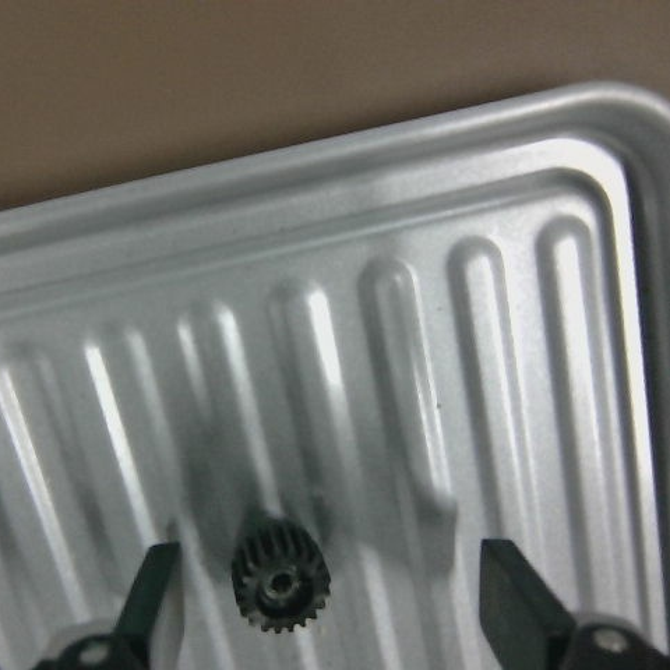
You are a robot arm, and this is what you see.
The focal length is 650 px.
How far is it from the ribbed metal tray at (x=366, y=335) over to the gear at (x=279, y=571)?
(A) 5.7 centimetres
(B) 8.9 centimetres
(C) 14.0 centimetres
(A)
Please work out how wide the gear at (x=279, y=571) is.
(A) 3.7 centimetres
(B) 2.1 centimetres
(B)
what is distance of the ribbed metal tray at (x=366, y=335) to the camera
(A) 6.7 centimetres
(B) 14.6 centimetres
(B)
